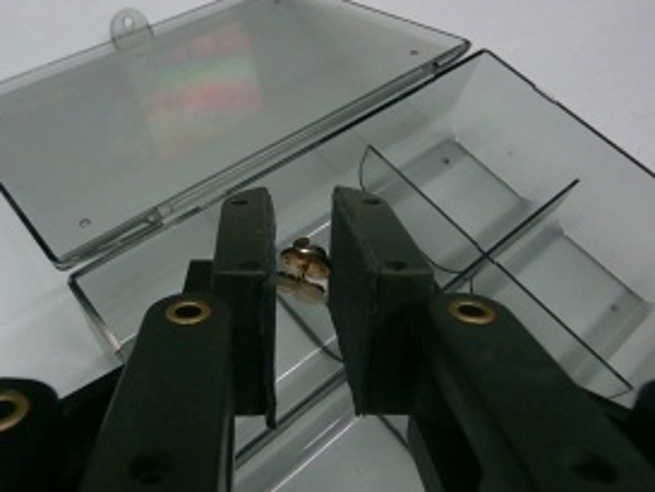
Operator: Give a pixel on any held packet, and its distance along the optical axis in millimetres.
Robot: no held packet visible
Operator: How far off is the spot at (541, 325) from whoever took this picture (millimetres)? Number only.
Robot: 206
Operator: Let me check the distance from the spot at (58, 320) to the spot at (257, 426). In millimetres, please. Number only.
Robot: 78
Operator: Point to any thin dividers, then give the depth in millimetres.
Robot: (524, 229), 222 mm
